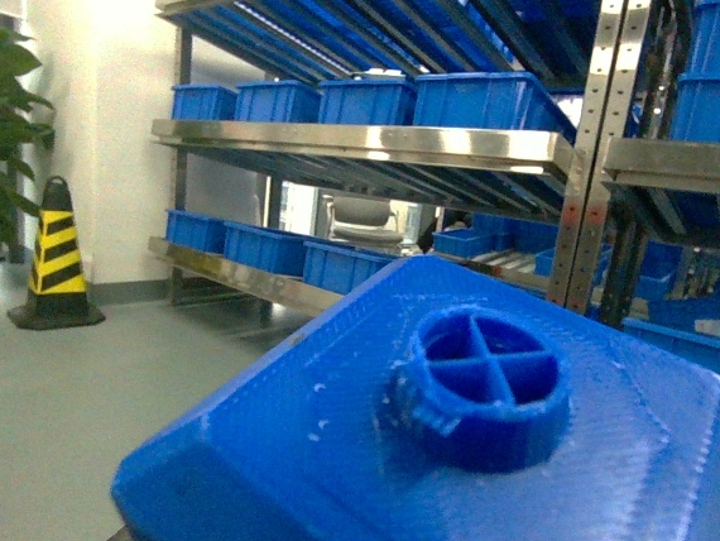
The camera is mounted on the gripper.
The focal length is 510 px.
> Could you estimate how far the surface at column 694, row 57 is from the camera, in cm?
The depth is 101.5 cm.
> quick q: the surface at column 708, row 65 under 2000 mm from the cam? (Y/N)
Y
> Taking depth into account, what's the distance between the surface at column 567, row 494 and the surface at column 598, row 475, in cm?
Looks like 0.6 cm.
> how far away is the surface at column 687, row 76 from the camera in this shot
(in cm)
About 105.1 cm.
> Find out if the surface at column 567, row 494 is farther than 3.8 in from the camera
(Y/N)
N
